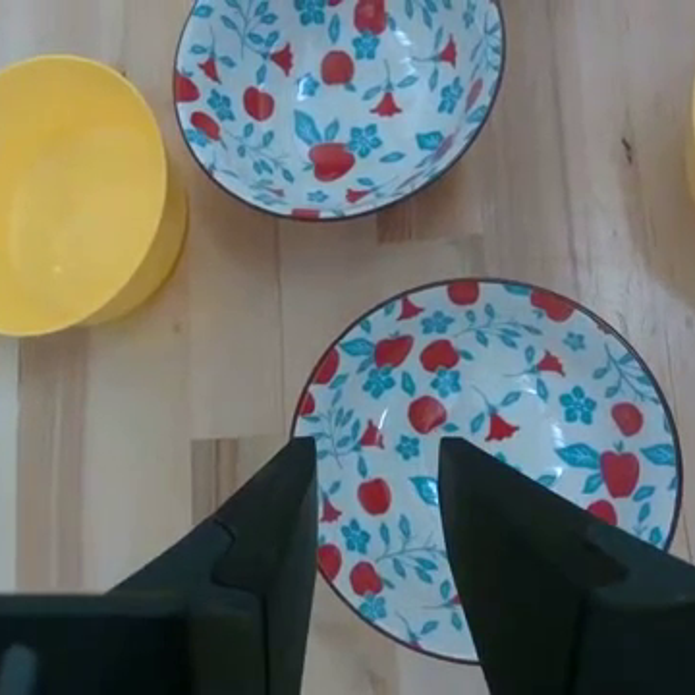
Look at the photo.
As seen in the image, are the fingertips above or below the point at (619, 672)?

In the image, the fingertips are above the point at (619, 672).

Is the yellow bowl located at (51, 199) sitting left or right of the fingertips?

From what I can see, left.

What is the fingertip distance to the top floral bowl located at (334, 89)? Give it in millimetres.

Something like 207 mm.

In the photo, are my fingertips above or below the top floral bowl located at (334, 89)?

The fingertips appear below the top floral bowl located at (334, 89) in the photo.

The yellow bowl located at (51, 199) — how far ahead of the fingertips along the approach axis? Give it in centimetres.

The yellow bowl located at (51, 199): 21.4 cm.

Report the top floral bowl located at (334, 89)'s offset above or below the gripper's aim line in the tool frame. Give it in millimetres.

Shift 67 mm up.

